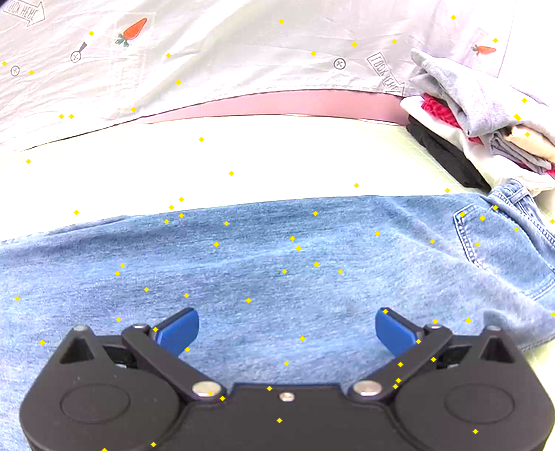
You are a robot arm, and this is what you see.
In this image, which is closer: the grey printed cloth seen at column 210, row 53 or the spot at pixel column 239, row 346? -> the spot at pixel column 239, row 346
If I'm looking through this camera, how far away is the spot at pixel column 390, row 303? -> 18cm
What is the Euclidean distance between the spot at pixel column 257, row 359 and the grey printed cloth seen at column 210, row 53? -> 52cm
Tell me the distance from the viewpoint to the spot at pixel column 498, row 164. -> 32cm
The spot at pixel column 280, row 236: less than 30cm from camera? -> yes
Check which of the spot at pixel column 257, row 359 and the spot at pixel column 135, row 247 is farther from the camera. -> the spot at pixel column 135, row 247
